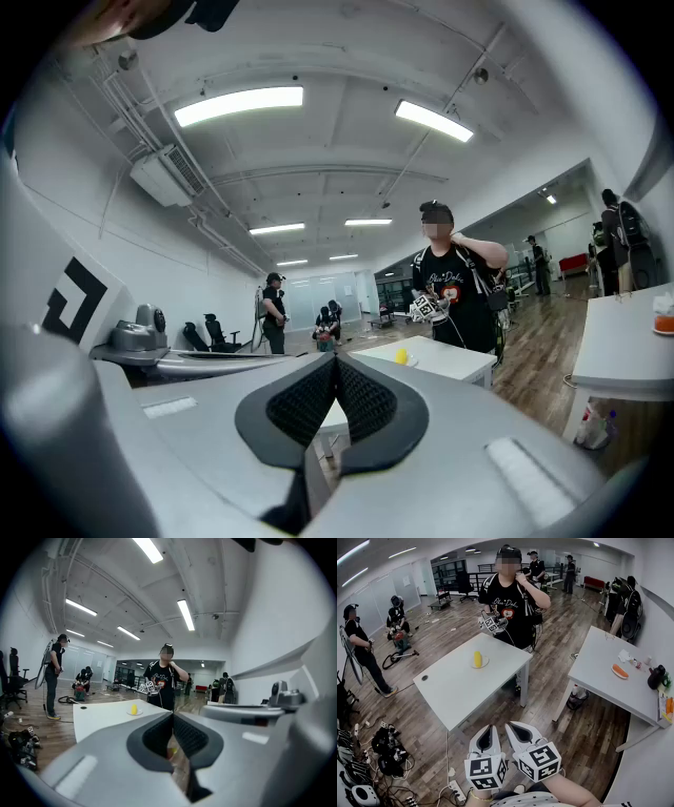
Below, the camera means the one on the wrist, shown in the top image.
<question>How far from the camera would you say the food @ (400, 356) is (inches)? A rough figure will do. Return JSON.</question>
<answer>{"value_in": 25}</answer>
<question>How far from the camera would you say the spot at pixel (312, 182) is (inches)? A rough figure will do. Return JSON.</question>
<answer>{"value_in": 116}</answer>
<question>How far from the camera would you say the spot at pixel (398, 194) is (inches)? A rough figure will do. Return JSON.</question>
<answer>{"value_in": 141}</answer>
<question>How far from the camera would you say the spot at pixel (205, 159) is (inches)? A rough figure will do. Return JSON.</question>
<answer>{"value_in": 66}</answer>
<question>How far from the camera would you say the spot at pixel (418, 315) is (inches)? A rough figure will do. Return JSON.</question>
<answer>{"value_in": 29}</answer>
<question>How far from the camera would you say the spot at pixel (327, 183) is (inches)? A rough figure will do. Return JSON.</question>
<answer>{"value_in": 119}</answer>
